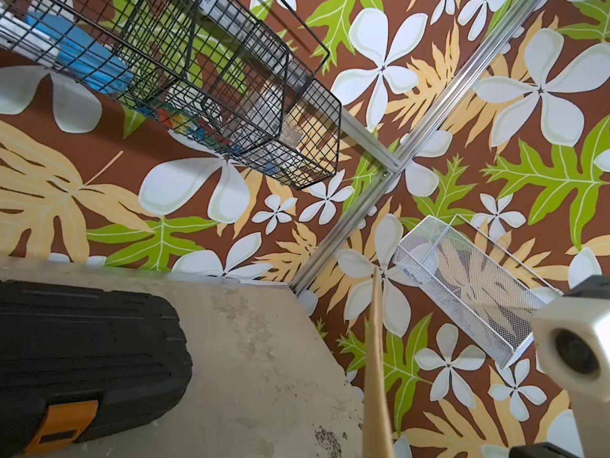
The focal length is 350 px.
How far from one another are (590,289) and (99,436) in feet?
1.41

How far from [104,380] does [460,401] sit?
56.7 cm

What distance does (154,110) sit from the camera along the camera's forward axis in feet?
1.10

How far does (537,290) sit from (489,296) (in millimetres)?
85

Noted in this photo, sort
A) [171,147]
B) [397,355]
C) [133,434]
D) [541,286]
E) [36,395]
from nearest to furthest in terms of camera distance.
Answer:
[36,395] → [133,434] → [171,147] → [541,286] → [397,355]

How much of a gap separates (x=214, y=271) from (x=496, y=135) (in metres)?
0.62

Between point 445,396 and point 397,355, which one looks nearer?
point 445,396

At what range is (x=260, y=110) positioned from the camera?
516 mm

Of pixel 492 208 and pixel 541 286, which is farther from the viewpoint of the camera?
pixel 492 208

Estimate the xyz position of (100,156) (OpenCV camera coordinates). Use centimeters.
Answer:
(-24.2, -8.4, 48.6)

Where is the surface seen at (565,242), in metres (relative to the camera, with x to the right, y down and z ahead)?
(0.460, 0.023, 0.550)

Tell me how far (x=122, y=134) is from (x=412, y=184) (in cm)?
54.9

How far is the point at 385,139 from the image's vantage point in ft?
2.41

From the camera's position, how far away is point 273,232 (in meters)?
0.74

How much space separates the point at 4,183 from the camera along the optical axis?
0.46m

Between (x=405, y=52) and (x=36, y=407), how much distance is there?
2.096 feet

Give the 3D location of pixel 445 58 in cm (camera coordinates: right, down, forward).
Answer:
(28.3, -32.2, 66.6)

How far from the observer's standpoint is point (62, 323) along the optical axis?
0.38 m

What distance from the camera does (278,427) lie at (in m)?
0.52

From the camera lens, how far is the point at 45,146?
451 millimetres

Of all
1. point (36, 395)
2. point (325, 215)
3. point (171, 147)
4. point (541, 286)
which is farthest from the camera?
point (325, 215)

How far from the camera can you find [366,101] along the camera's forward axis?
63.6 cm

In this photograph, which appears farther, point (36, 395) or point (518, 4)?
point (518, 4)
